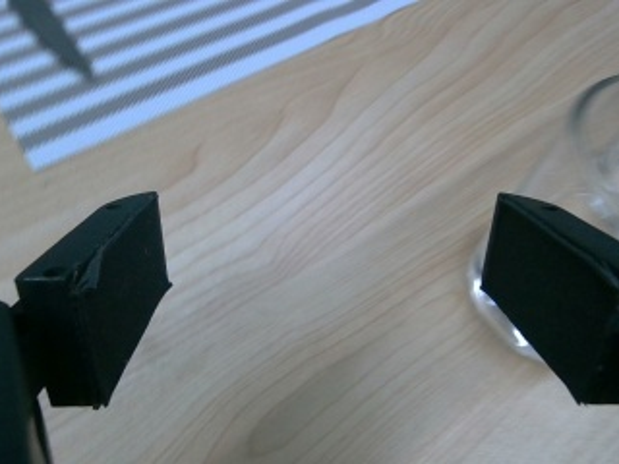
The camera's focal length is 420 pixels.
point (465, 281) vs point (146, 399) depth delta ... 3.5 cm
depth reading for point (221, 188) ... 19.9 cm
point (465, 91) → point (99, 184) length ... 20.7 cm
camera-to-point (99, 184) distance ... 19.5 cm
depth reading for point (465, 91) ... 24.9 cm
